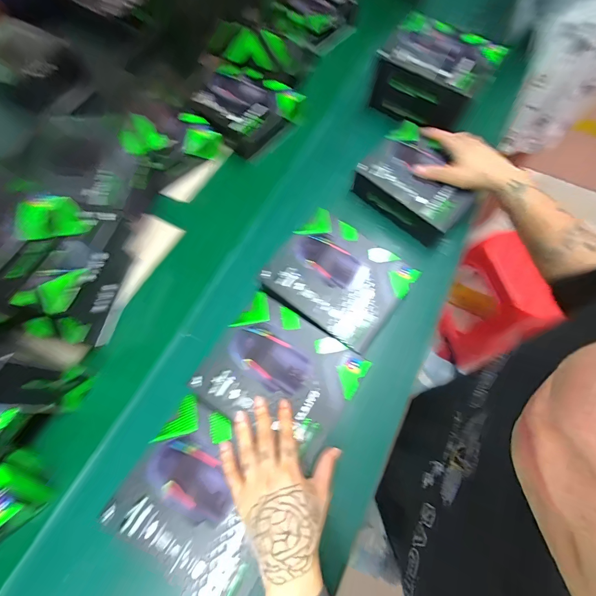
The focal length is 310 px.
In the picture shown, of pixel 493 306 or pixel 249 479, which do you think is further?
pixel 493 306

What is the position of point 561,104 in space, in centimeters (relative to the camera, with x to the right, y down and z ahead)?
(59.4, -43.6, 69.3)

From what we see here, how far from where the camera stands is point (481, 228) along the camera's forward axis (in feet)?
3.12

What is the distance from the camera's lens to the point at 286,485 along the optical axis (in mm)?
316

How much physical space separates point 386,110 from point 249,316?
51.5cm

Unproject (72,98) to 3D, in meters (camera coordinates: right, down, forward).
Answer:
(-0.507, -0.448, 0.697)

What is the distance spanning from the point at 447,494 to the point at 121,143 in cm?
60.0

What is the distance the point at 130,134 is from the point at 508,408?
0.59 m

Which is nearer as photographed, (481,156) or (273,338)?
(273,338)

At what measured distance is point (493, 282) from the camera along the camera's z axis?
0.87 meters

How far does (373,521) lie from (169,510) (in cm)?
32.1

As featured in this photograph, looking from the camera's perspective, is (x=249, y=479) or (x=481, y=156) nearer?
(x=249, y=479)

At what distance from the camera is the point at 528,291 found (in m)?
0.76

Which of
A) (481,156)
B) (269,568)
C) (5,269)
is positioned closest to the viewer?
(269,568)

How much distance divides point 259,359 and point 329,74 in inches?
25.20

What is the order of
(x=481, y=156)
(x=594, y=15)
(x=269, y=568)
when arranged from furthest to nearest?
(x=594, y=15), (x=481, y=156), (x=269, y=568)

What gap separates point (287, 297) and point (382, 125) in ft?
1.53

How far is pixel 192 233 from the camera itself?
54.8 cm

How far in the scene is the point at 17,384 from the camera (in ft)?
1.11

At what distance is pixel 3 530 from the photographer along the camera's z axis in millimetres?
355

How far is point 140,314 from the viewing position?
53.3 centimetres

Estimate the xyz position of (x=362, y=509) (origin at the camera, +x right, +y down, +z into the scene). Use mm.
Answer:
(103, 337, 489)

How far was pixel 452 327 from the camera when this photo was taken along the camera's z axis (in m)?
1.03
